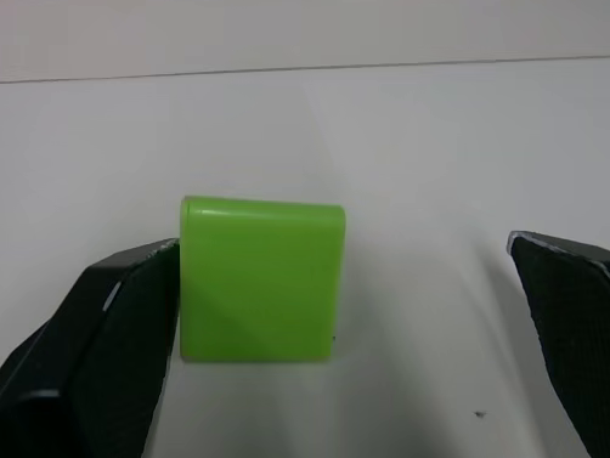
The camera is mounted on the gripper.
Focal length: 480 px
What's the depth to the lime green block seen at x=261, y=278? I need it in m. 0.091
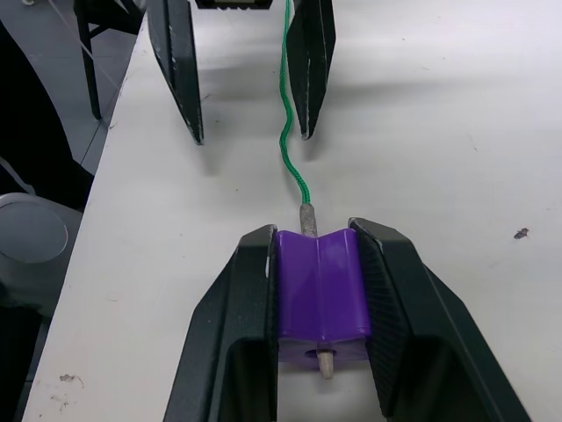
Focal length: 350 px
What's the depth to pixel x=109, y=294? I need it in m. 0.115
